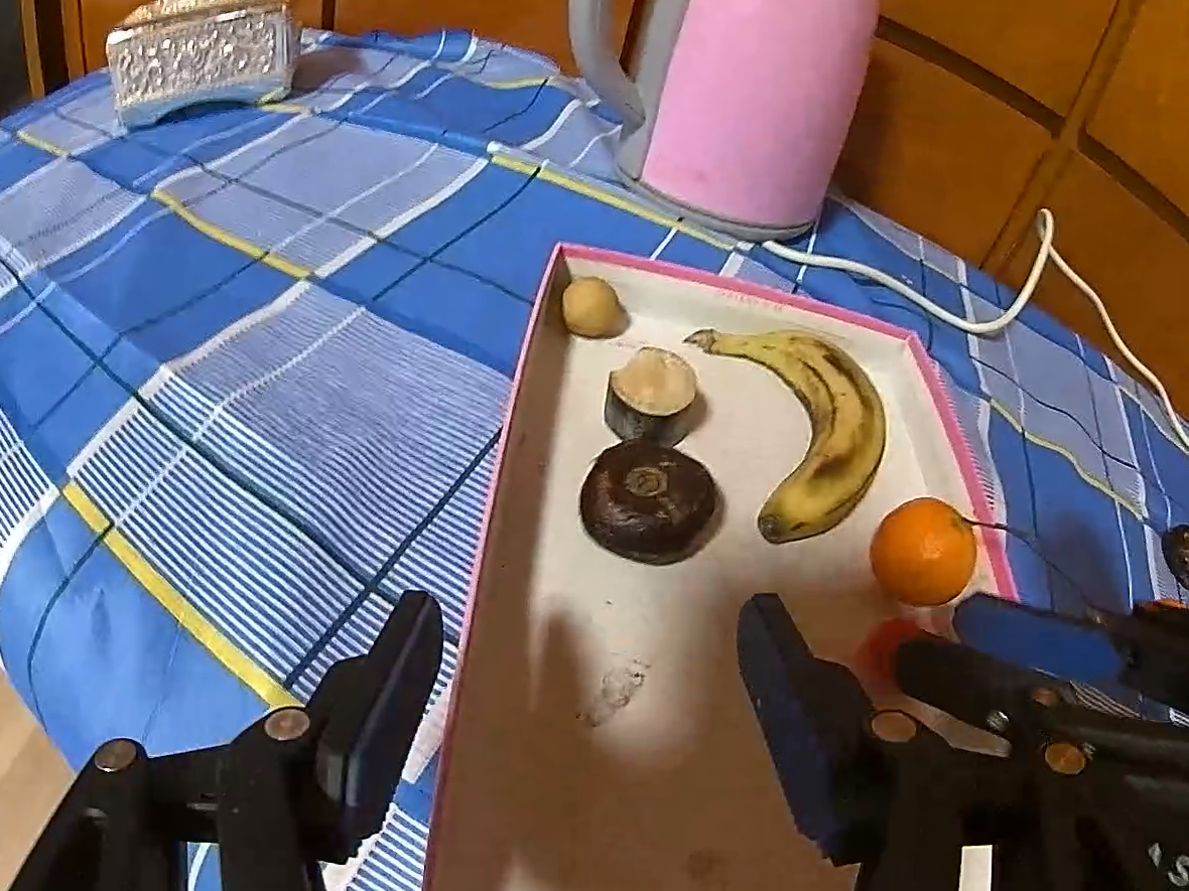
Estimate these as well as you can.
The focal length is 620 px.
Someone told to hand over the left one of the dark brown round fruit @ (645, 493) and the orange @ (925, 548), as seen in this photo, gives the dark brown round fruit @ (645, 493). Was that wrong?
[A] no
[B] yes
A
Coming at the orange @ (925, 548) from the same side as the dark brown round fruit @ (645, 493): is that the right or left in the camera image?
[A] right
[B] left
B
